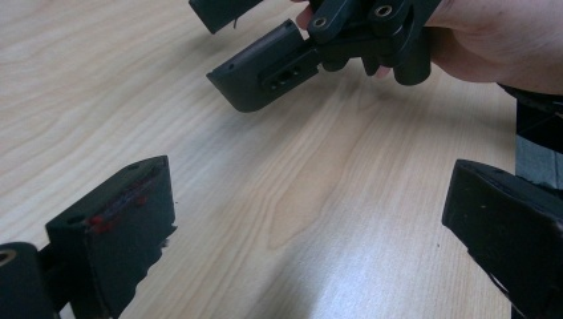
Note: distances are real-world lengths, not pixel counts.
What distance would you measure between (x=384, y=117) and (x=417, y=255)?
10.7 cm

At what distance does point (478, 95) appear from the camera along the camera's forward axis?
279 millimetres

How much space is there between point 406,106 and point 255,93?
6.54 inches

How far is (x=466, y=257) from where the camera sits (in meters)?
0.168

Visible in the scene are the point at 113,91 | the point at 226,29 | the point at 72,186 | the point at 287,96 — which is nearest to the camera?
the point at 72,186

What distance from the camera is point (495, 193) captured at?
7.2 cm

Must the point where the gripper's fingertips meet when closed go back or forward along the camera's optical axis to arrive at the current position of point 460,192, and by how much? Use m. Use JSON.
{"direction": "back", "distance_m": 0.029}

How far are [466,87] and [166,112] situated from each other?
277 millimetres

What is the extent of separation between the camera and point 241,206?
15.0cm

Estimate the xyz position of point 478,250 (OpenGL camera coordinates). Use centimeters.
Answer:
(5.4, -2.5, -7.9)

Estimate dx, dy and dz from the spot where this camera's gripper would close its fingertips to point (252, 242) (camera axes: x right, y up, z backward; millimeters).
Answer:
(-24, -33, -28)

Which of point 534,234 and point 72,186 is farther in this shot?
point 72,186

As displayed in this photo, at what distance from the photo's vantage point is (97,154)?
146 mm

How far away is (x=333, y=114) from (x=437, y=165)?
8.3 cm

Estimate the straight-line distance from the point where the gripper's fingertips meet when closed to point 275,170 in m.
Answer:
0.057

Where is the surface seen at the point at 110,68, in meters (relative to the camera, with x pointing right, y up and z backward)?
(-0.108, 0.058, -0.181)

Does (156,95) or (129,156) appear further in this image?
(156,95)

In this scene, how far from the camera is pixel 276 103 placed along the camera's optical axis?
20.2cm

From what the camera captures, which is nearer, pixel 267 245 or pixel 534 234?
pixel 534 234

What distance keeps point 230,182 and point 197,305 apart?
6.1 cm

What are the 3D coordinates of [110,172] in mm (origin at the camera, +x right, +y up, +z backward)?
(-85, -6, -143)

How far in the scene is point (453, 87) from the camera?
0.275 metres

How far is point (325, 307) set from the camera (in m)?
0.133

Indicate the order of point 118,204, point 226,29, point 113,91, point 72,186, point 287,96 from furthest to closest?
1. point 226,29
2. point 287,96
3. point 113,91
4. point 72,186
5. point 118,204

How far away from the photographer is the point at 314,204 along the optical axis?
0.163 m

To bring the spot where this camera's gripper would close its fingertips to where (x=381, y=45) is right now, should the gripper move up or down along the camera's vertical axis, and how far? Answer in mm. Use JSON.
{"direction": "up", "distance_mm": 48}

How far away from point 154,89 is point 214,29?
0.176 ft
